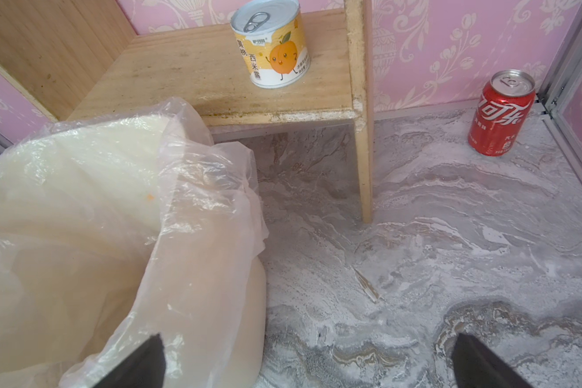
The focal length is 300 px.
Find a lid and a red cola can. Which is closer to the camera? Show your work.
Lid: at (266, 14), depth ≈ 30.9 cm
Red cola can: at (507, 98), depth ≈ 40.4 cm
Comparison: 30.9 < 40.4
Closer to the camera: lid
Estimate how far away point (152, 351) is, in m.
0.088
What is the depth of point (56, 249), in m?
0.299
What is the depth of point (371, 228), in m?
0.456
